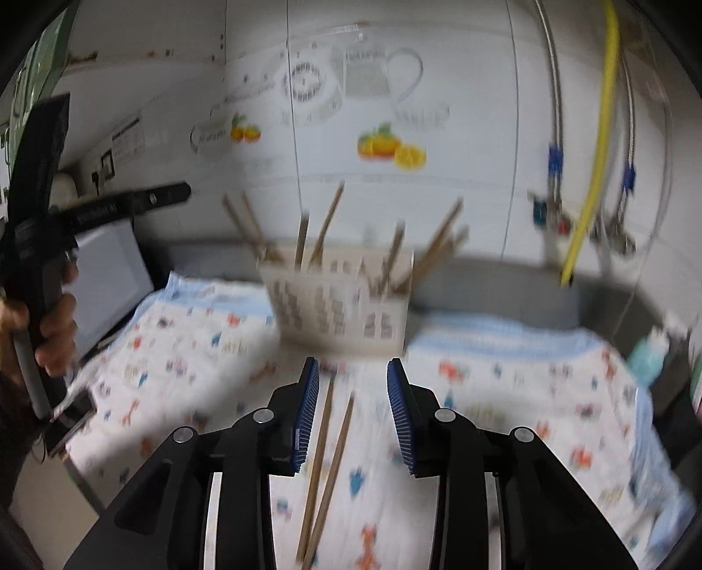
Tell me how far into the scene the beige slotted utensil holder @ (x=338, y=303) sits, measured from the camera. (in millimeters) 327 mm from the camera.
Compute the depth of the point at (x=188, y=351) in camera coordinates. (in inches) I'd estimate 16 in.
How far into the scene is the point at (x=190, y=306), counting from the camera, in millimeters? Close to 502 mm.
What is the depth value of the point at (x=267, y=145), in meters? Estimated at 0.37 m.
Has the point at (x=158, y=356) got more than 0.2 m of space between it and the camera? Yes
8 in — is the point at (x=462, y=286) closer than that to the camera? No
